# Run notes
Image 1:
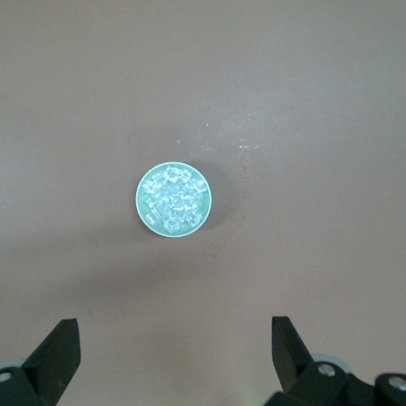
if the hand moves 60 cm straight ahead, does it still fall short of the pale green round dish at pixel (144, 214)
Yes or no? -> No.
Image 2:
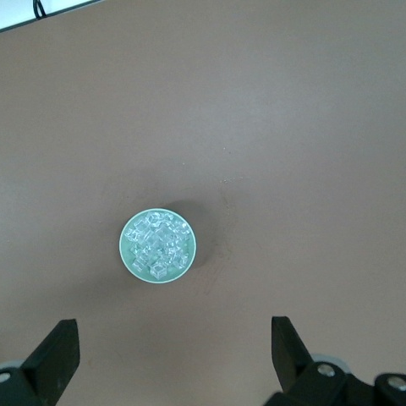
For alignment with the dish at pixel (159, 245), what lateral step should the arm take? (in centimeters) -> 5.3 to the left
